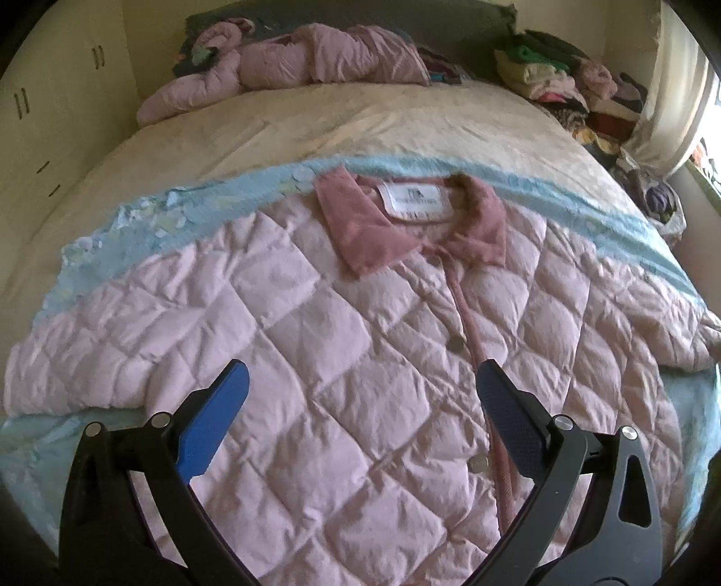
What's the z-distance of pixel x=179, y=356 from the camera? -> 0.185 meters or so.
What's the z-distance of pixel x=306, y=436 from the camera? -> 0.162 meters or so.
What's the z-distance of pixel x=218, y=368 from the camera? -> 0.186 meters or so.
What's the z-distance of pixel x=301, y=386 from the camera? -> 0.185 meters or so.
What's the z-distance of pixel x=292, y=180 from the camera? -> 0.370 meters or so.
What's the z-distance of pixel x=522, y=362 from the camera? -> 0.197 meters or so.
